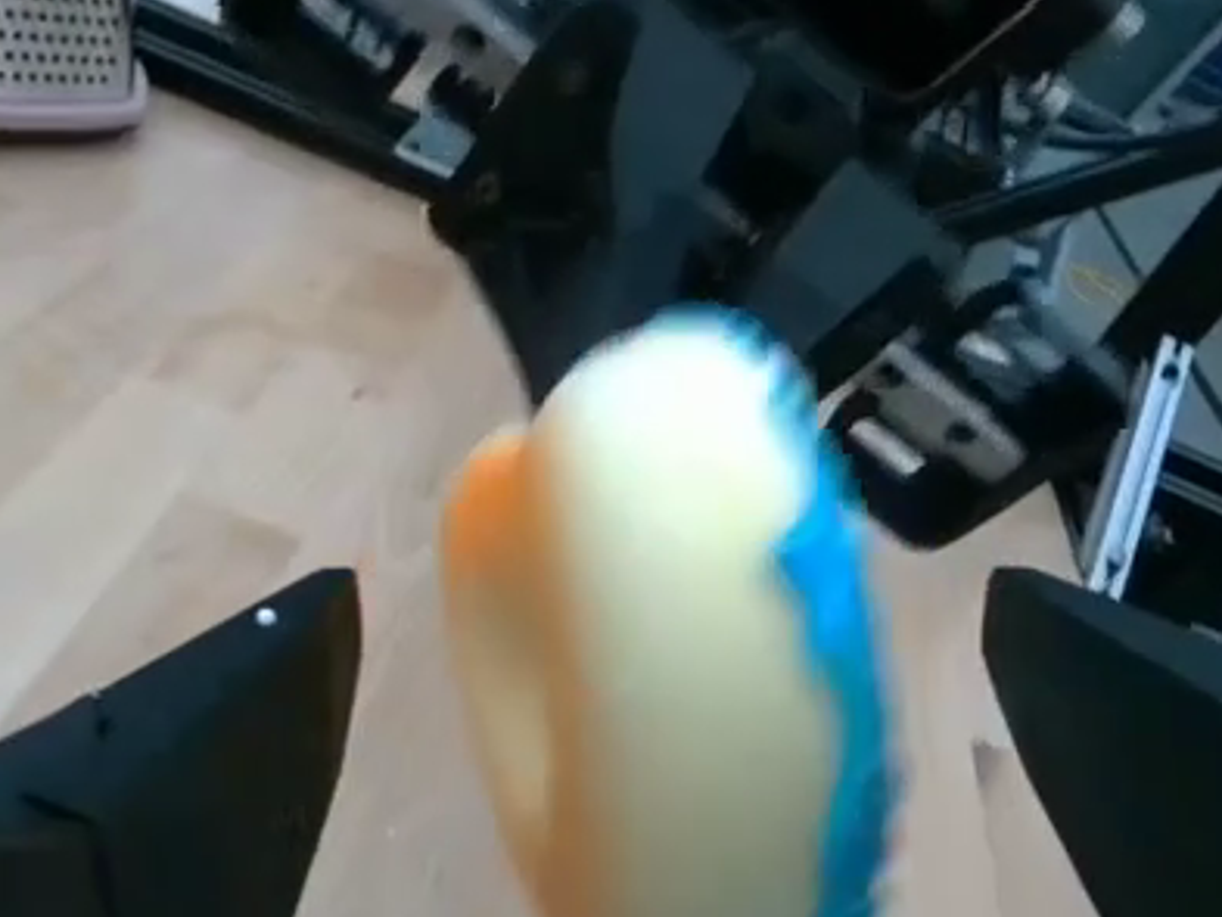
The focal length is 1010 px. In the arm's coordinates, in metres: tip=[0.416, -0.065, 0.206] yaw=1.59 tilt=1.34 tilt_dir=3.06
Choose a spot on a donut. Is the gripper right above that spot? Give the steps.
Donut: pixel (663, 669)
Going straight down, the gripper lands at: (670, 602)
Offset right in the image ≈ -0.004 m
Offset up in the image ≈ -0.016 m
Image right, in the arm's axes = (cos(yaw), sin(yaw)) = (cos(1.59), sin(1.59)) = (-0.019, 1.000)
Image up, in the arm's axes = (-sin(yaw), cos(yaw)) = (-1.000, -0.019)
Move = offset right × image right + offset up × image up = -0.004 × (-0.019, 1.000) + (-0.016) × (-1.000, -0.019) = (0.016, -0.004) m
New position = tip + move = (0.416, -0.065) + (0.016, -0.004) = (0.432, -0.069) m
Length of the move = √(0.016² + (-0.004)²) = 0.016 m
Lined up (within 0.02 m)? 0.016 < 0.02, so yes
